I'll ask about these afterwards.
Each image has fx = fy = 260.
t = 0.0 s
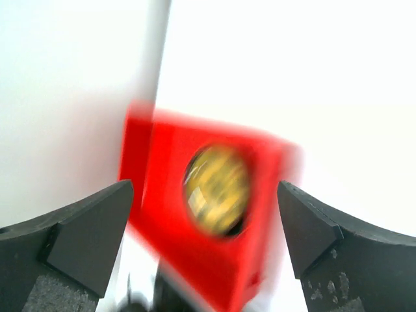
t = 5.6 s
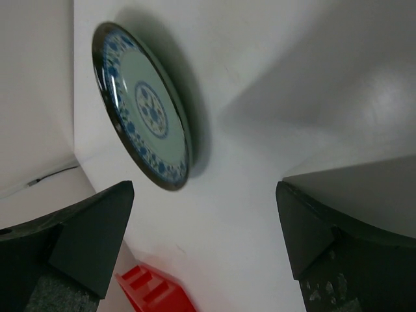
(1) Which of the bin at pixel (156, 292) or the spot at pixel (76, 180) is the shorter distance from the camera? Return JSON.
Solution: {"estimate": "bin at pixel (156, 292)"}
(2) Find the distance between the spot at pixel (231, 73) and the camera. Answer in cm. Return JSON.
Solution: {"estimate_cm": 13.9}
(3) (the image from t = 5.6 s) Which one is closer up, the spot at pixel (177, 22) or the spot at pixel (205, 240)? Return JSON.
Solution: {"estimate": "spot at pixel (177, 22)"}
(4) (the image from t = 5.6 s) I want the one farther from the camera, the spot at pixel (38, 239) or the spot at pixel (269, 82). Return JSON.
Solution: {"estimate": "spot at pixel (269, 82)"}
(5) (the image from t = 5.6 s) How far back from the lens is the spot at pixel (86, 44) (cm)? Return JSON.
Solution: {"estimate_cm": 28.5}
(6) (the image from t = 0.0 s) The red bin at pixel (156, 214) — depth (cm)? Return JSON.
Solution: {"estimate_cm": 64.9}
